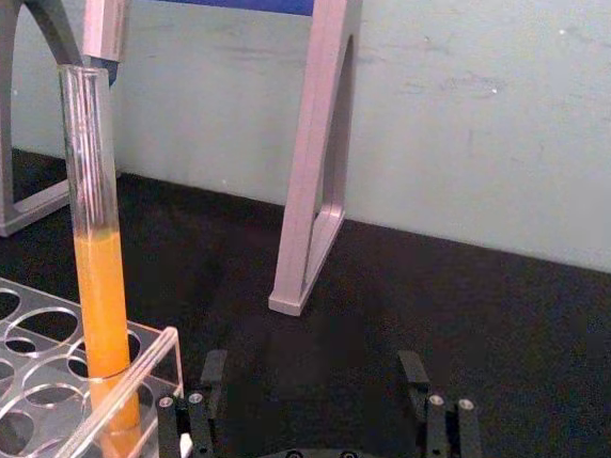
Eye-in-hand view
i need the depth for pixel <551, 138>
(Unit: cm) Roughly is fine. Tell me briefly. The range from the camera to pixel <551, 138> is 38 cm.
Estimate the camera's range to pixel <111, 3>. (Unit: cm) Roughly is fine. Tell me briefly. In this image, the depth of pixel <111, 3> is roughly 28 cm.
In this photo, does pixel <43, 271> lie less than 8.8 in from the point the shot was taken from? no
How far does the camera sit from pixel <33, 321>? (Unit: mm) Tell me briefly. The camera is separated from pixel <33, 321> by 291 mm.
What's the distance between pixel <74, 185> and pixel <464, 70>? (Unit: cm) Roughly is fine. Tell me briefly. Straight-line distance, pixel <74, 185> to pixel <464, 70>: 34 cm.
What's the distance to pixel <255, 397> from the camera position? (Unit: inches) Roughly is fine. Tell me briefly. Pixel <255, 397> is at a depth of 10 in.
